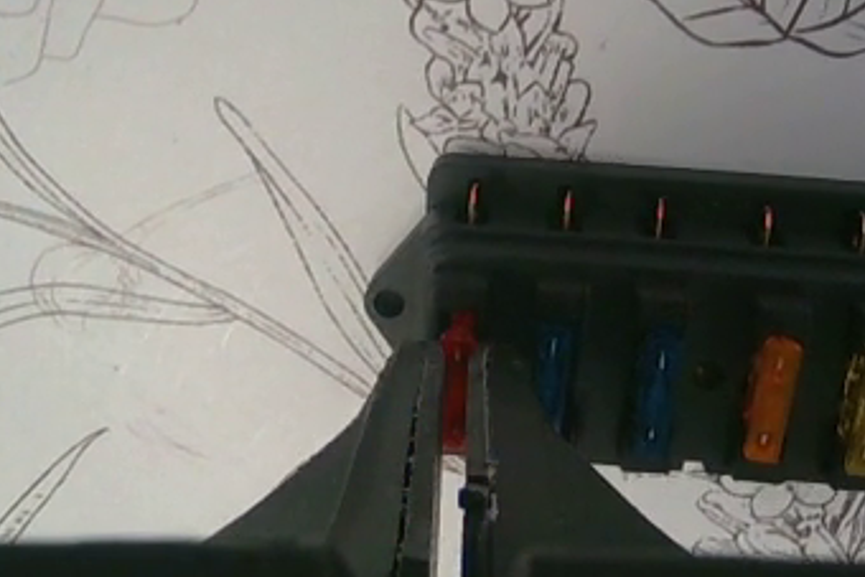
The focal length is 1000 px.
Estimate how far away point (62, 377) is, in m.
0.196
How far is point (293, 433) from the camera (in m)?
0.195
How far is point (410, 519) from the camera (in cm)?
8.3
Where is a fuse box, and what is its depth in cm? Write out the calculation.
Pixel: (739, 326)
Opposite edges: (685, 463), (709, 175)
Apparent span = sqrt((709 - 685)**2 + (463 - 175)**2) = 289 px
True span ~ 4.7 cm
Distance from the camera = focal length * true span / apparent span = 1000 * 4.7 / 289 = 16.3 cm
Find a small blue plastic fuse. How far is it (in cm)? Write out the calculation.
Pixel: (665, 341)
Opposite edges: (649, 460), (663, 326)
Apparent span = sqrt((663 - 649)**2 + (460 - 326)**2) = 135 px
True span ~ 2.1 cm
Distance from the camera = focal length * true span / apparent span = 1000 * 2.1 / 135 = 15.6 cm
